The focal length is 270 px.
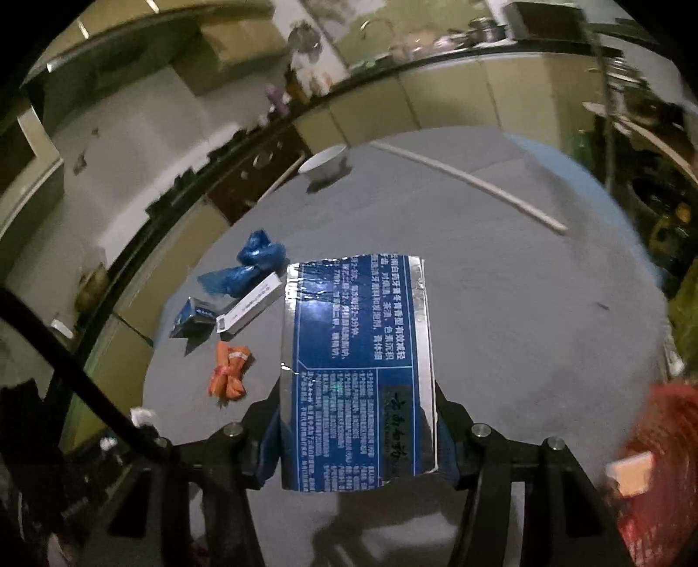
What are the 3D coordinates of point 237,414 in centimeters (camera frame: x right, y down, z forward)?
(-12.8, 11.8, 25.8)

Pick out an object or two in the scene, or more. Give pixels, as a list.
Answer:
- red bin [658,457]

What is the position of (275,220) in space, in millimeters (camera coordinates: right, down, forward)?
(-171, -191, 548)

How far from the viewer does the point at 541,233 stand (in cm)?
21.8

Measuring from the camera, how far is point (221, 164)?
0.69m

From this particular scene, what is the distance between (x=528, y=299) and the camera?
0.616 feet

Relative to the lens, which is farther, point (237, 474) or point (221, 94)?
point (221, 94)

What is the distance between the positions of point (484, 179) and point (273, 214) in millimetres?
458

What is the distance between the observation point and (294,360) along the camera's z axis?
9.0cm

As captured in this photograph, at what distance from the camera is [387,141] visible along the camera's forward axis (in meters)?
0.58

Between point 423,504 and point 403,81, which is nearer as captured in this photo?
point 423,504

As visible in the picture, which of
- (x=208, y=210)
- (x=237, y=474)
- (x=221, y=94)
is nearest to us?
(x=237, y=474)

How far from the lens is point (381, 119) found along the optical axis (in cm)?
116.0

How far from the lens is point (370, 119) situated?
1174 millimetres

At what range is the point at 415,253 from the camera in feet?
0.93

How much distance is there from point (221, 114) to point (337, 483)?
1845 mm

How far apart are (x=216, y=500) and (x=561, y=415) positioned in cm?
18.7

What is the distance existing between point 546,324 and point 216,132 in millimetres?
1736
